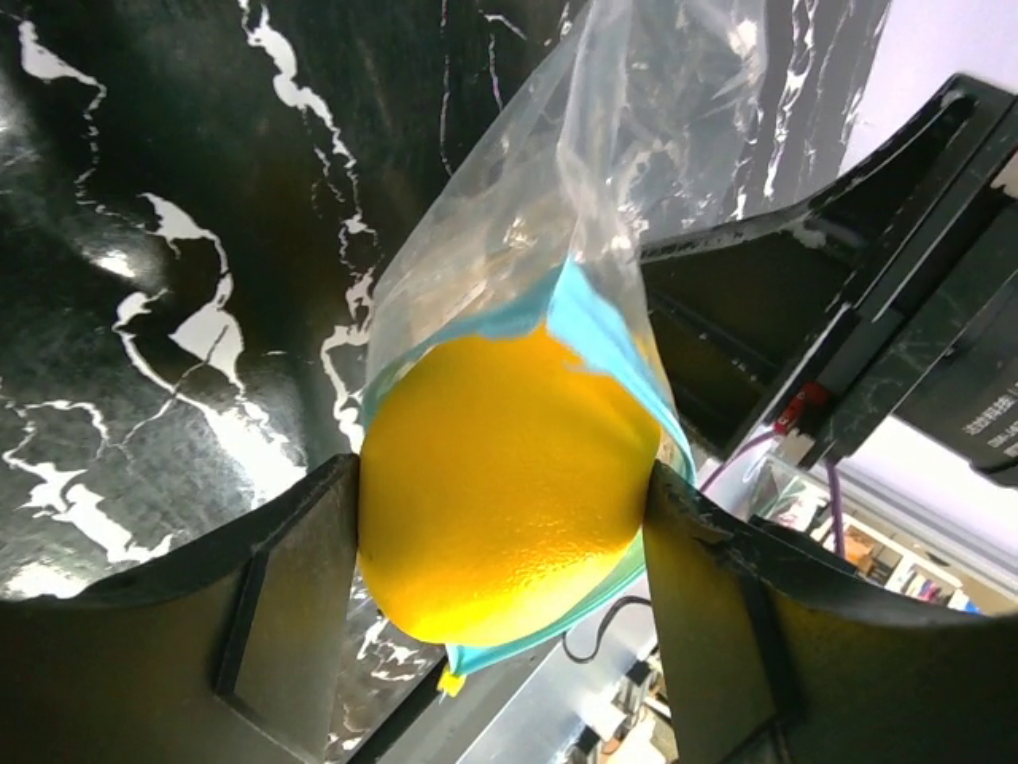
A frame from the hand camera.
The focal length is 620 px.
The depth of the bag near (613, 152) is 22.2cm.
The physical width of the yellow fruit near (506, 460) comes out to 6.0cm.
The yellow fruit near (506, 460) appears at a camera distance of 12.3cm.
